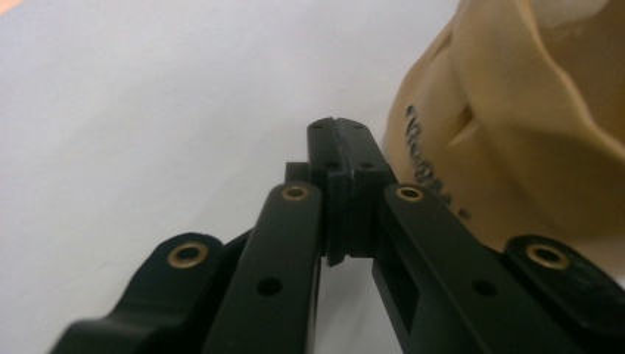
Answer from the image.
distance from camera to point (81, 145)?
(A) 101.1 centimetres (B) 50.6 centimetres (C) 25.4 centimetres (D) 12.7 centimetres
D
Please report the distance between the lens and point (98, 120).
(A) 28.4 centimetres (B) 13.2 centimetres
B
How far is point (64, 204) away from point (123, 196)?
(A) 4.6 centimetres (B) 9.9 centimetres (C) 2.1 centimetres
C
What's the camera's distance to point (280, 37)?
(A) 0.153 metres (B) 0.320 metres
A
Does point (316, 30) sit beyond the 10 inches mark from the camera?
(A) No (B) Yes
A
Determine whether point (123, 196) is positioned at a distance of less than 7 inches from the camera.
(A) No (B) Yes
B
